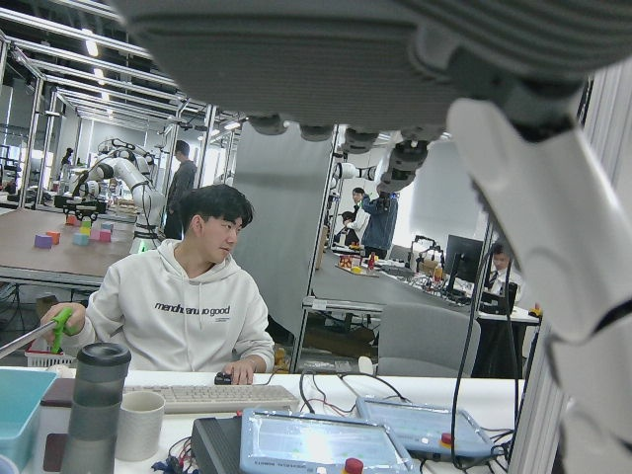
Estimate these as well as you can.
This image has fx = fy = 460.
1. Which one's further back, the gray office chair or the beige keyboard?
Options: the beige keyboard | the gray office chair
the gray office chair
